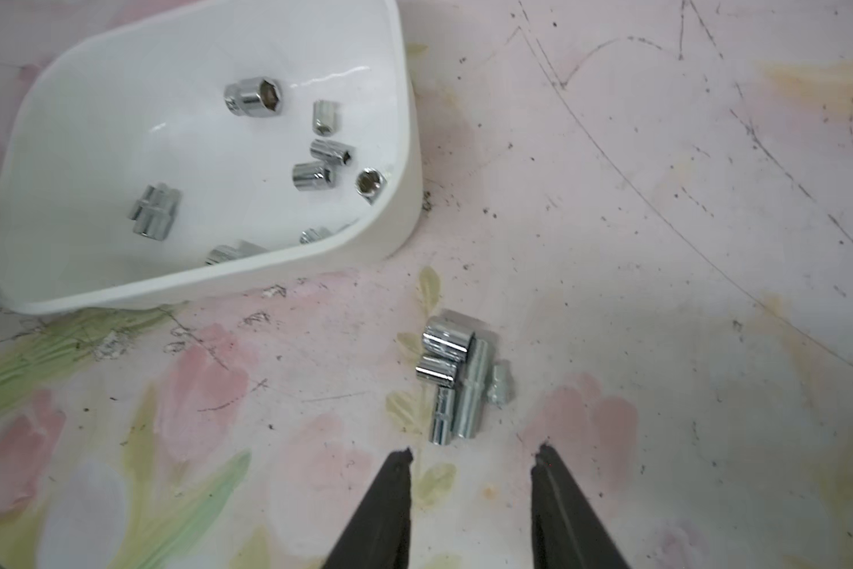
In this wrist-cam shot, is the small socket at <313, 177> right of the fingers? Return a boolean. False
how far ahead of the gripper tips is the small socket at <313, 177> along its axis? 18.4 centimeters in the pointing direction.
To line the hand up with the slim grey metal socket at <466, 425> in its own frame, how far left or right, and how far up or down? To line the gripper up with the slim grey metal socket at <466, 425> in its own frame, it should move 0.1 centimeters left and 7.8 centimeters down.
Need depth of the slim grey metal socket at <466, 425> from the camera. The slim grey metal socket at <466, 425> sits about 20.1 centimeters away.
